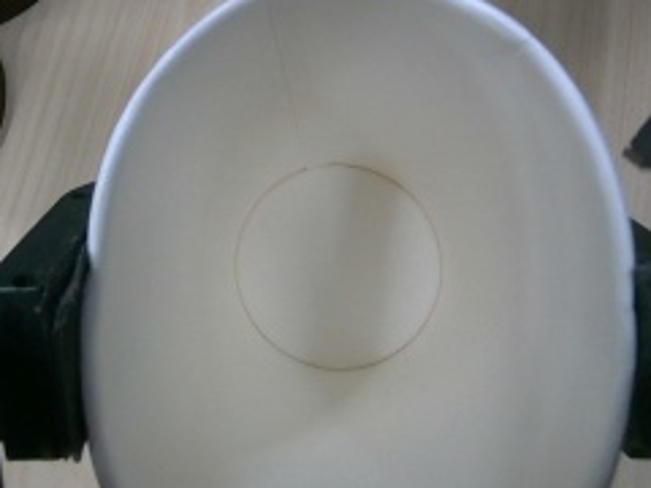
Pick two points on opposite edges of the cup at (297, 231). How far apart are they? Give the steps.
Actual size ~ 6.7 cm
Endpoints: (90, 231), (630, 231)
Apparent size = 630 - 90 = 540 px
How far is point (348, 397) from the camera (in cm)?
10.5
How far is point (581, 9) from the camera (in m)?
0.215
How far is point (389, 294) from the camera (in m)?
0.114
